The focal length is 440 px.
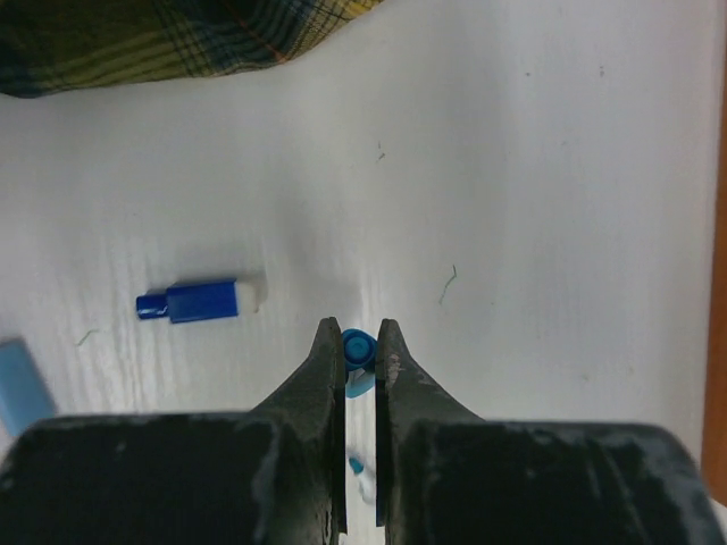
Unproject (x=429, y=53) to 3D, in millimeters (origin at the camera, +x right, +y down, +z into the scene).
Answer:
(23, -83, 167)

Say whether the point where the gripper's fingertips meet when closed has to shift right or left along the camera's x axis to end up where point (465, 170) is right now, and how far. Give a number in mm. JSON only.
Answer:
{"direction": "right", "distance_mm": 40}

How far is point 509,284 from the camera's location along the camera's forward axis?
7.38 inches

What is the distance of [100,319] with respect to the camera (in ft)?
0.498

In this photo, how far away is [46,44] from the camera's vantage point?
12.8 cm

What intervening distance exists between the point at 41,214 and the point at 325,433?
0.135 metres

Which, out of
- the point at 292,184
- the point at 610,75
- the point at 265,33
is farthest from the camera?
the point at 610,75

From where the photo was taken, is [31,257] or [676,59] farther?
[676,59]

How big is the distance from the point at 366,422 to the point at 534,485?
0.156 metres

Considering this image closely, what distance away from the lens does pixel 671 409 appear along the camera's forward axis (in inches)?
8.56

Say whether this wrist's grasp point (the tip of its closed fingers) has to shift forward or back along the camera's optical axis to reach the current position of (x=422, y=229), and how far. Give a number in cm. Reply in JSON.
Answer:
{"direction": "forward", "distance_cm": 2.6}

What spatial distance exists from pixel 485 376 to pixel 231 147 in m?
0.137

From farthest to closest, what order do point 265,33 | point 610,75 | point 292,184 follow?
point 610,75, point 292,184, point 265,33

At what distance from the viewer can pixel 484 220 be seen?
0.595 ft

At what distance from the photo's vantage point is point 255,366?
0.166 m

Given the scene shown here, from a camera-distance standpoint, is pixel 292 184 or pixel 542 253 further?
pixel 542 253

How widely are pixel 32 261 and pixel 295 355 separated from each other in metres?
0.094

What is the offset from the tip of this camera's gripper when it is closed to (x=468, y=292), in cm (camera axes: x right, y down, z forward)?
(4.3, -1.1, 3.4)

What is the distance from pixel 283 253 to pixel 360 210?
0.033 m

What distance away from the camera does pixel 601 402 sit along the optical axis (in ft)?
0.678

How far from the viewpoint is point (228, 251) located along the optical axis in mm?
159

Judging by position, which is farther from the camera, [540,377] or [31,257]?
[540,377]

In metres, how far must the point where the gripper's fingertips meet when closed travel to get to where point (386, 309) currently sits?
0.029

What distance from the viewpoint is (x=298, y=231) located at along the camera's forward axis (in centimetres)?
16.4

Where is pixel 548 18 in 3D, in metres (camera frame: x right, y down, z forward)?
(0.072, -0.102, 0.177)

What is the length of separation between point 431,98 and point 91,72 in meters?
0.115

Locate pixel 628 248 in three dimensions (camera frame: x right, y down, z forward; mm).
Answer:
(117, -11, 200)
